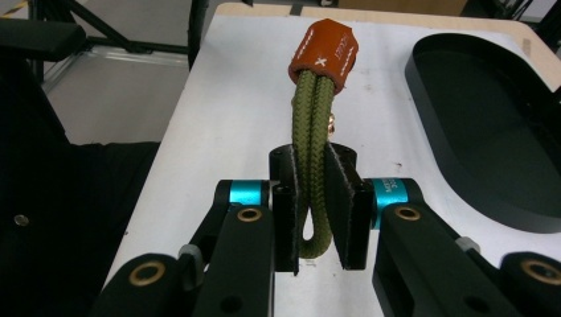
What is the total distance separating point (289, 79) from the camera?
39.5cm

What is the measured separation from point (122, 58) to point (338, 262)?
1796 millimetres

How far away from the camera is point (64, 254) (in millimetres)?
386

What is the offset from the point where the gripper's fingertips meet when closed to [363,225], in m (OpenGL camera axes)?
(0.013, -0.011, 0.038)

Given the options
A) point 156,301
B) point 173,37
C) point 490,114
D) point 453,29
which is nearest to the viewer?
point 156,301

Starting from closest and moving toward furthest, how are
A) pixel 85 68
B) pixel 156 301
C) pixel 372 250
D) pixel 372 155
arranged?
1. pixel 156 301
2. pixel 372 250
3. pixel 372 155
4. pixel 85 68

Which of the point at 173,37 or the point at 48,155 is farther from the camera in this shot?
the point at 173,37

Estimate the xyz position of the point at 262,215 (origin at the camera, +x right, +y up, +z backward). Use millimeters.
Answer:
(-4, -14, -68)

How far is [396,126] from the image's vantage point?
1.134 feet

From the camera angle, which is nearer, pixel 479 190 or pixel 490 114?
pixel 479 190

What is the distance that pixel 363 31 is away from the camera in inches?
19.12

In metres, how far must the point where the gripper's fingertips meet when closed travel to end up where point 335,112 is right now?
0.258

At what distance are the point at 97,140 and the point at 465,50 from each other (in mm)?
1351

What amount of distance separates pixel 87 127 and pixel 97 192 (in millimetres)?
1043

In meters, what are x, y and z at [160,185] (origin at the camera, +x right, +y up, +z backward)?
(-0.118, -0.027, -0.285)

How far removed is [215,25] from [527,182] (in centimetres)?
48.1

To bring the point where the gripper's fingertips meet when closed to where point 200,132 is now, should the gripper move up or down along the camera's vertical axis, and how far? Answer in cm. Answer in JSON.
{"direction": "up", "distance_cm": 3.6}

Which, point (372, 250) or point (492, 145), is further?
point (492, 145)

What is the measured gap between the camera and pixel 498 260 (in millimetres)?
248

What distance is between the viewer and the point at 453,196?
0.287m

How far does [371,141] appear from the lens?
0.329m

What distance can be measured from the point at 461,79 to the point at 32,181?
1.926 ft

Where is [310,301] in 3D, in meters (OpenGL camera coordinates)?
(0.023, -0.112, -0.223)

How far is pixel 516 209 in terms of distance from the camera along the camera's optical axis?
0.247 m

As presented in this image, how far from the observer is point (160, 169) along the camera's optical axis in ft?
0.973

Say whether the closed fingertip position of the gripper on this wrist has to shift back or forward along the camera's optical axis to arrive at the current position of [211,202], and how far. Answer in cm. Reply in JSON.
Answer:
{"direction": "forward", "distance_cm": 16.2}

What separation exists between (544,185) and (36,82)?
0.752m
